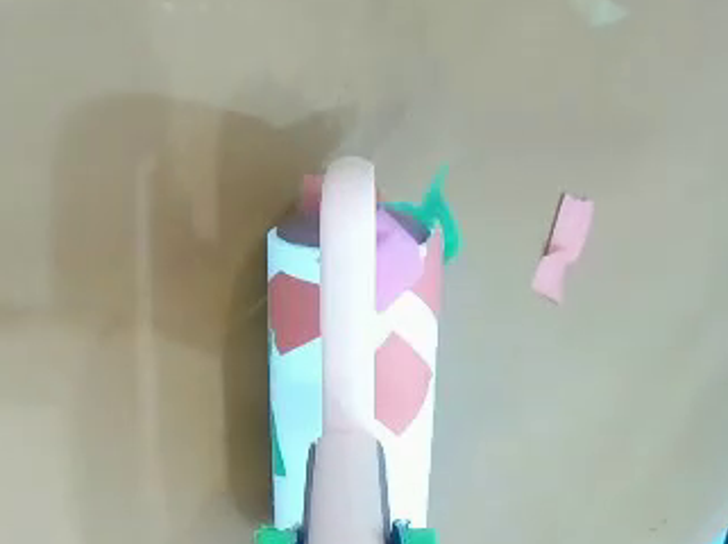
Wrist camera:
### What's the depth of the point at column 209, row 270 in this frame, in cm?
Around 21.7 cm

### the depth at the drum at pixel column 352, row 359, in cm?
Around 15.7 cm

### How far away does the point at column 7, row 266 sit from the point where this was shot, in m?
Around 0.178 m

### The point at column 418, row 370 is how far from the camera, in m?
Around 0.192 m

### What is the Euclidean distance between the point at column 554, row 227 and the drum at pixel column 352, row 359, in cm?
Around 18.2 cm

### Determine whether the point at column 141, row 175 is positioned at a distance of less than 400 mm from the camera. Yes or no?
Yes

